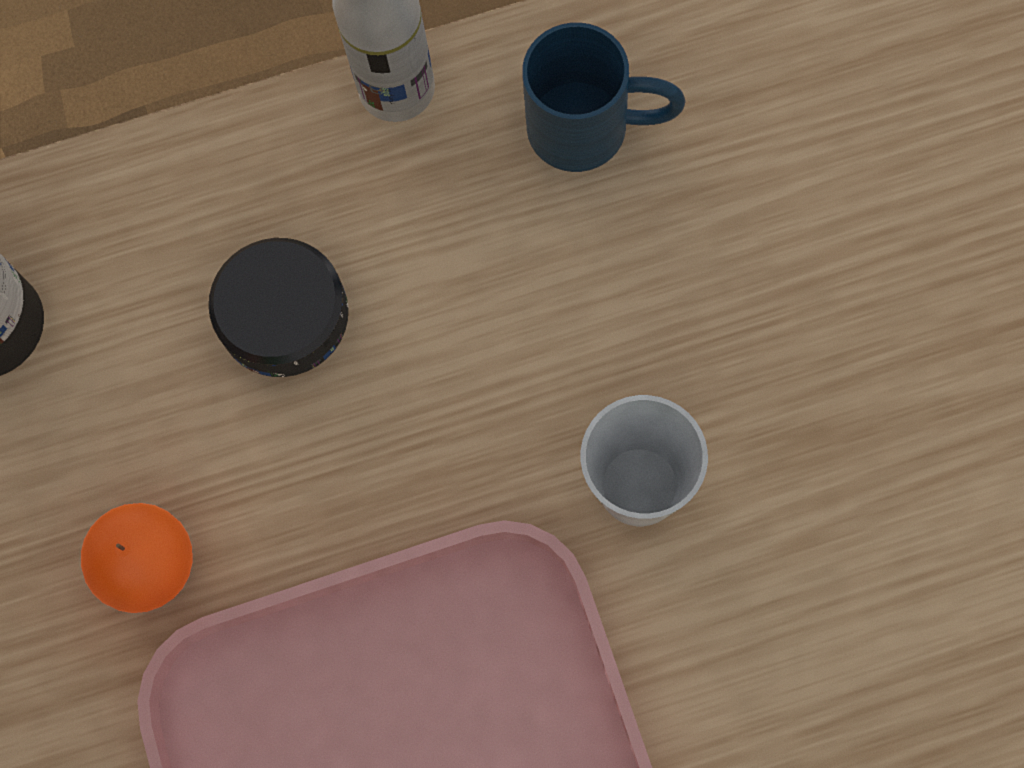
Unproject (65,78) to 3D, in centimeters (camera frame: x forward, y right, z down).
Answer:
(187.0, -53.3, -36.5)

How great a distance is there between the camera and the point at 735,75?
1050mm

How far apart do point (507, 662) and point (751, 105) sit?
1.317 feet

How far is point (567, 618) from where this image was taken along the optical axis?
0.95 meters

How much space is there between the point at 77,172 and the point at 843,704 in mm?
603

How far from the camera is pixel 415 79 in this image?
100.8 centimetres

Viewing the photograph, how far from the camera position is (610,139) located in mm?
1006

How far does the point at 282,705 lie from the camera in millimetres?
942

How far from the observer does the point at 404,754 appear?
93.1 cm

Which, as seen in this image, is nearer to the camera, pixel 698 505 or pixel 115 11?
pixel 698 505

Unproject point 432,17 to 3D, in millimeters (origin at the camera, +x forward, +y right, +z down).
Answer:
(1871, -95, -438)

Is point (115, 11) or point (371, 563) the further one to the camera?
point (115, 11)

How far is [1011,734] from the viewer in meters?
0.92

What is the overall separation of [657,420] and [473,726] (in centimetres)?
21.3

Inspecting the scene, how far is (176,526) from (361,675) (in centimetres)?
14.3

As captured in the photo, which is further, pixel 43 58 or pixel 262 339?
pixel 43 58

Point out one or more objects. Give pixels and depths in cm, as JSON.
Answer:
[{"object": "cup", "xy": [643, 458], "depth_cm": 97.4}, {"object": "mug", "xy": [584, 85], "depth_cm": 104.8}]

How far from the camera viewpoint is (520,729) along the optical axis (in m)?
0.93
